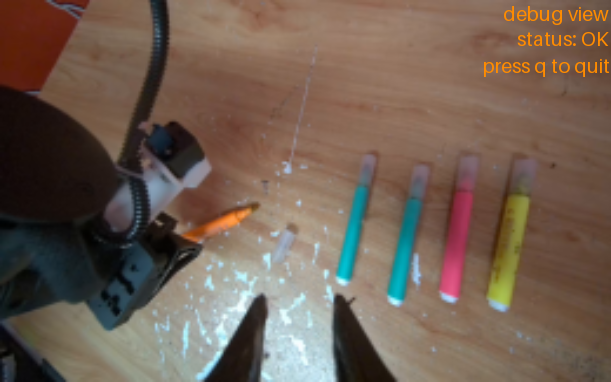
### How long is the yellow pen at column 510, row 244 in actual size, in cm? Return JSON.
{"value_cm": 13.6}

